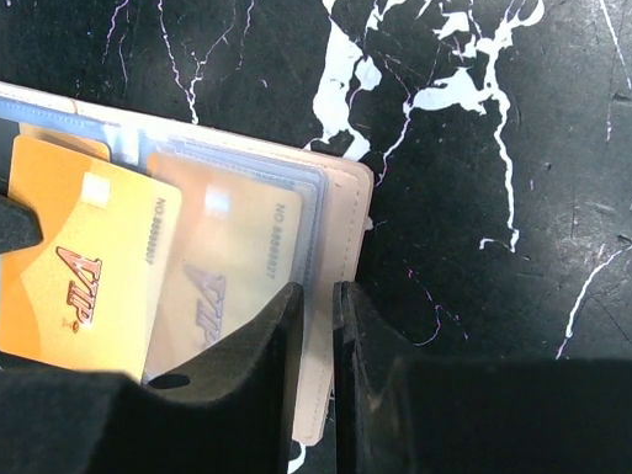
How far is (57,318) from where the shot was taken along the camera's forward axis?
0.177 meters

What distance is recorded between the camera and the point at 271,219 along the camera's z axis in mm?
153

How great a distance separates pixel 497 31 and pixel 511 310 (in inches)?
3.09

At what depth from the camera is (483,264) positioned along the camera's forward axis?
0.139 m

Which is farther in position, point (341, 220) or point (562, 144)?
point (341, 220)

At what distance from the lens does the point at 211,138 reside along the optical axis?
0.153 m

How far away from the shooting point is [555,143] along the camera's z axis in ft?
0.400

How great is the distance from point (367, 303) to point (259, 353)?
4.0cm

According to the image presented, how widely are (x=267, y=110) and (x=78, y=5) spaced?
0.069 m

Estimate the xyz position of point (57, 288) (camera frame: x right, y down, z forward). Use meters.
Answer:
(-0.090, 0.018, 0.173)

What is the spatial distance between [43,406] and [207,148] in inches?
5.01

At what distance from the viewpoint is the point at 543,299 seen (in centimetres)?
13.7

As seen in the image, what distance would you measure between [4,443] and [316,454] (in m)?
0.174

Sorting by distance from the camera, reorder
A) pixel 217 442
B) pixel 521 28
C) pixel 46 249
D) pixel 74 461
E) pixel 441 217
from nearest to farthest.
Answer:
pixel 74 461
pixel 217 442
pixel 521 28
pixel 441 217
pixel 46 249

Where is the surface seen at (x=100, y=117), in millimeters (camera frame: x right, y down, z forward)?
(-70, -39, 161)

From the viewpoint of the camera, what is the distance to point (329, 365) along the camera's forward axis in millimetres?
166

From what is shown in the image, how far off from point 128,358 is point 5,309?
0.047 metres

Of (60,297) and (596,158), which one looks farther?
(60,297)

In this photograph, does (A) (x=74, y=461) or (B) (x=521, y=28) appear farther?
(B) (x=521, y=28)

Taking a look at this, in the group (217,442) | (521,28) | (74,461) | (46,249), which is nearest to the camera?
(74,461)

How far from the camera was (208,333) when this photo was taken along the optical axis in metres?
0.172

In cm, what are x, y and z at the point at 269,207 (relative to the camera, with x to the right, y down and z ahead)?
(-1.4, -0.9, 15.2)

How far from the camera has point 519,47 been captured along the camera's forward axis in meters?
0.117
